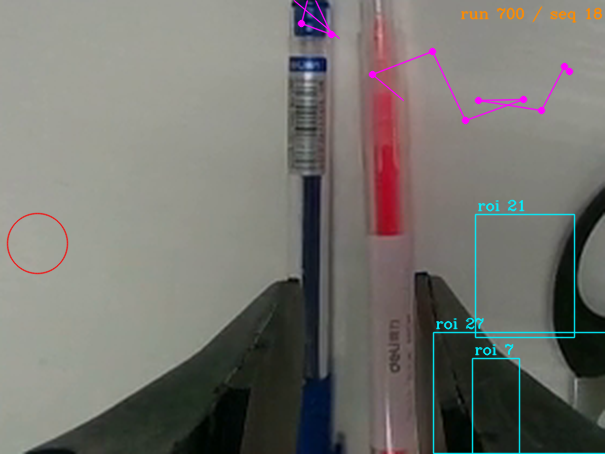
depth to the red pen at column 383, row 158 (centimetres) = 18
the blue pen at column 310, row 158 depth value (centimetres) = 19
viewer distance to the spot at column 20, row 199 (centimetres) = 22
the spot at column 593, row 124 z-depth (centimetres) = 17
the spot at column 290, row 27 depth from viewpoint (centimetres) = 19
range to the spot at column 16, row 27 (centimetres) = 21
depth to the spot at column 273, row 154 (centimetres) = 19
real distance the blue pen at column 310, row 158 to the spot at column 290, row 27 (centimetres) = 3
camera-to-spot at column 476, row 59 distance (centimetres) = 17
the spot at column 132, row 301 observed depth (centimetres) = 21
